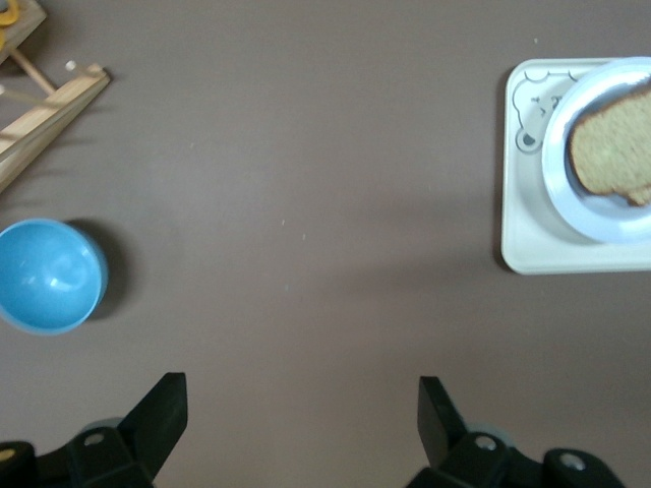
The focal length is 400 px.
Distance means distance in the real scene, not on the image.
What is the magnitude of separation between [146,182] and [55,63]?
178 millimetres

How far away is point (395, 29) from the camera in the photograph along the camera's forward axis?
1.590ft

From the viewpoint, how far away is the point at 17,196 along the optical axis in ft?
1.631

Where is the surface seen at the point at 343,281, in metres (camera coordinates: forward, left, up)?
(0.521, -0.019, -0.043)

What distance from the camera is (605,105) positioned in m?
0.466

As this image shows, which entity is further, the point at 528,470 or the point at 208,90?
the point at 208,90

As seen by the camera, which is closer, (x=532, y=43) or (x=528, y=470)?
(x=528, y=470)

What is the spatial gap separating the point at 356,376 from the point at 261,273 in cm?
19.0

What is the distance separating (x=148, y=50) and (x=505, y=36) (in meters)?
0.444

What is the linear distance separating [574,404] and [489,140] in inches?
15.03

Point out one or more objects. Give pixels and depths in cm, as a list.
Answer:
- plate [558, 178]: 49.7 cm
- tray [524, 239]: 51.8 cm

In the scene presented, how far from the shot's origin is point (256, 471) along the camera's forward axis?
21.67 inches

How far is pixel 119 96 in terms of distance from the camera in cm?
48.6

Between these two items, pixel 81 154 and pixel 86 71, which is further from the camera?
pixel 81 154

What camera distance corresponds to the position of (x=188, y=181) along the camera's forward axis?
19.70 inches

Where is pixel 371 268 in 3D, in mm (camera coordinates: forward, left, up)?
(520, -57, -27)

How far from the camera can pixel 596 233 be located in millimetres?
516

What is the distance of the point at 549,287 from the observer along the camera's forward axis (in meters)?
0.528
